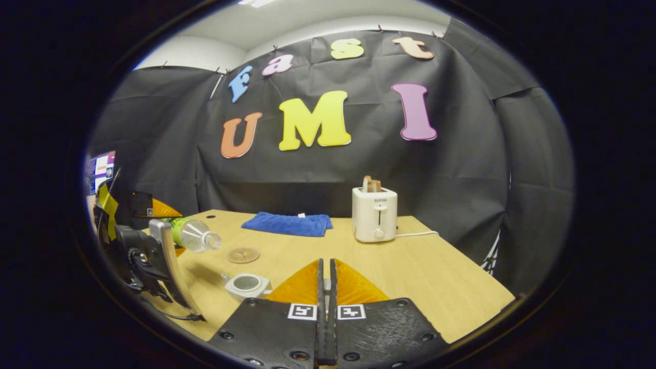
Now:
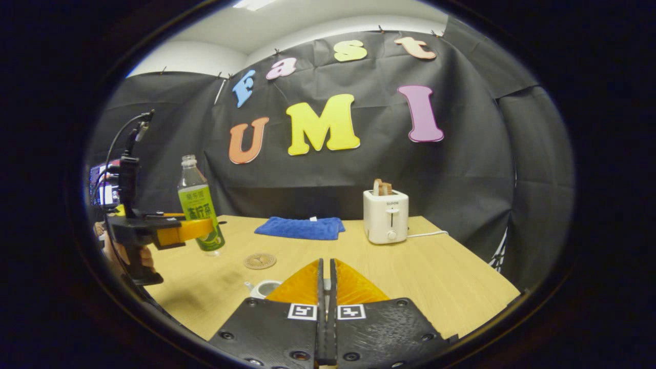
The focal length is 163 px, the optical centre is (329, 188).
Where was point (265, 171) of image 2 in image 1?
[255, 166]
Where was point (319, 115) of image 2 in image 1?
[311, 111]
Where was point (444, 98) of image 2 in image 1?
[439, 97]
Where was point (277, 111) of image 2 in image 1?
[270, 106]
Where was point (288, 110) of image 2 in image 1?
[281, 106]
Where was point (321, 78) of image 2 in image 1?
[316, 74]
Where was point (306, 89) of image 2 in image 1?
[300, 85]
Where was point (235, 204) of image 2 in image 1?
[224, 198]
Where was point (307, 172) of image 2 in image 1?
[297, 168]
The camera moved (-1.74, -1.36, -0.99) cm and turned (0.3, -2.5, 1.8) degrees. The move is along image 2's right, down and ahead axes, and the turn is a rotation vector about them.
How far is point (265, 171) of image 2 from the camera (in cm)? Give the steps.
Same point in image 1: (255, 166)
Lens distortion: too large to triangulate
Estimated depth ~ 81.1 cm
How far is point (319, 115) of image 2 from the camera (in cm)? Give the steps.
Same point in image 1: (311, 111)
Lens distortion: too large to triangulate
Estimated depth ~ 72.2 cm
